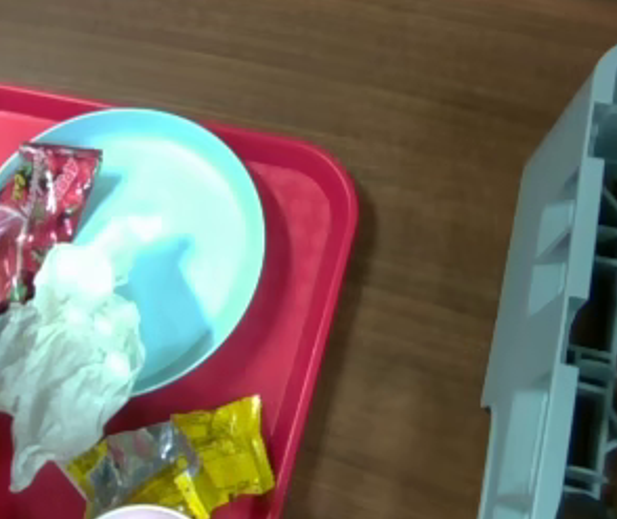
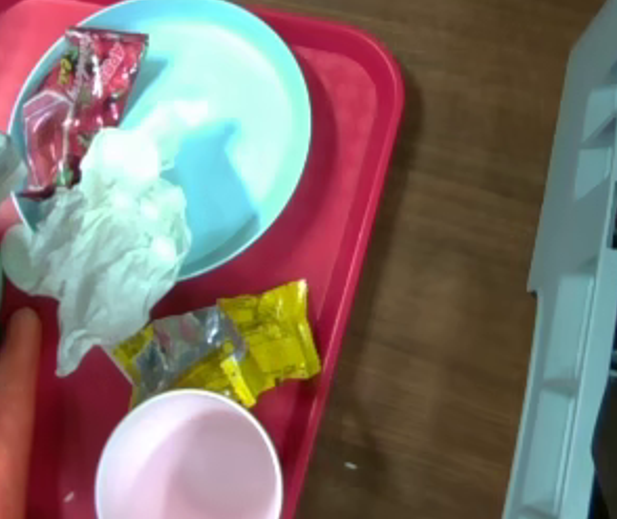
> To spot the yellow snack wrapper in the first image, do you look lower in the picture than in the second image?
Yes.
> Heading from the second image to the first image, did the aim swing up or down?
Up.
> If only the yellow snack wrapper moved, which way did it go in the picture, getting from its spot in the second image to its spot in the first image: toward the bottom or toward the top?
Toward the bottom.
